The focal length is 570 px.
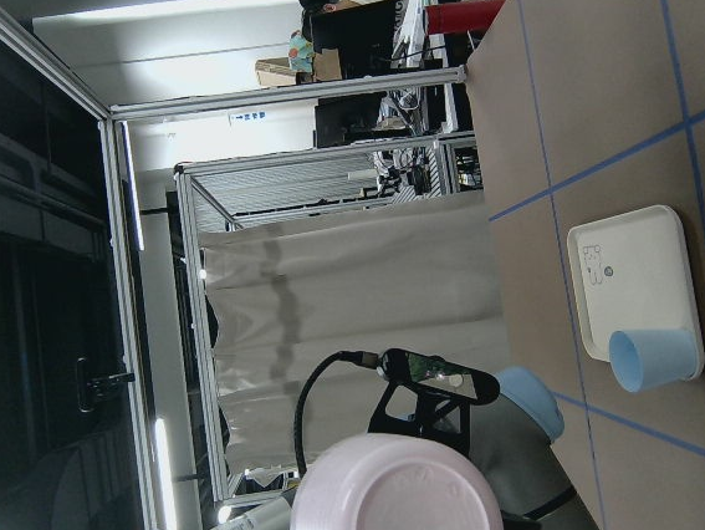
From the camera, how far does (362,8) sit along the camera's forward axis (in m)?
2.094

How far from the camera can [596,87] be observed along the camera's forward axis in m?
0.855

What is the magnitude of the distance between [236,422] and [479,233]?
3.546 ft

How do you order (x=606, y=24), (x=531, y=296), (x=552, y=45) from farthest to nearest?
1. (x=531, y=296)
2. (x=552, y=45)
3. (x=606, y=24)

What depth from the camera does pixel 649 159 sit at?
750 millimetres

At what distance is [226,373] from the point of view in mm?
1999

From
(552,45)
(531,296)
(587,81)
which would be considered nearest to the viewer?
(587,81)

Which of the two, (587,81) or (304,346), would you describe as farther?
(304,346)

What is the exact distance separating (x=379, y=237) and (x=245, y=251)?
18.81 inches

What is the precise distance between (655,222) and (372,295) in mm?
1332

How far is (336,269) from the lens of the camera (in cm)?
203.1

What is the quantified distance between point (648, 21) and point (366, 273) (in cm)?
140.1

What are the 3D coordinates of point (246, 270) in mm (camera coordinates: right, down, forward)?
(-373, 20, 2024)

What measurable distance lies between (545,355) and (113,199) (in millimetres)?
1066

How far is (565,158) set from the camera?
99.0cm

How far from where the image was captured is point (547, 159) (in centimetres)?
106.0

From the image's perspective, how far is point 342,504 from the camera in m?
0.314

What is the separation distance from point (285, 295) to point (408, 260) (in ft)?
1.484

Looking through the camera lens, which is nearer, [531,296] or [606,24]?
[606,24]

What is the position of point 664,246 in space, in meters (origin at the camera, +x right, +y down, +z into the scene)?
(0.399, -0.023, 0.738)

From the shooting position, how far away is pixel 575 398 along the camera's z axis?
108.4 cm

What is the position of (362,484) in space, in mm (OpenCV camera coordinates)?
(5, 121, 317)

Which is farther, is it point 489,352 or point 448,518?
point 489,352
